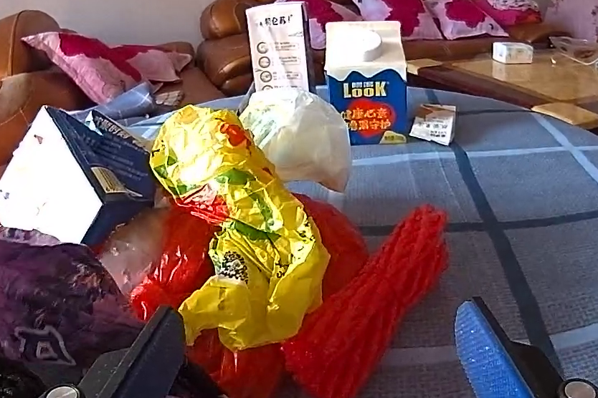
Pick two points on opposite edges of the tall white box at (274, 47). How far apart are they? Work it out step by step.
Real size ≈ 5.4 cm
Edge pixels: (250, 50), (309, 45)
Size in pixels = √((309 - 250)² + (50 - 45)²) = 59 px
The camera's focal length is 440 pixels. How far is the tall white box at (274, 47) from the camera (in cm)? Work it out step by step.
Depth = focal length · real size / size in pixels = 440 · 5.4 / 59 = 40.3 cm
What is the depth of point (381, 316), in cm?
17.5
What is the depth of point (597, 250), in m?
0.218
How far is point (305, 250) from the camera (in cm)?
15.0
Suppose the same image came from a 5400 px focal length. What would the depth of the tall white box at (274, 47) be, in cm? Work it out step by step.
Depth = focal length · real size / size in pixels = 5400 · 5.4 / 59 = 494.2 cm
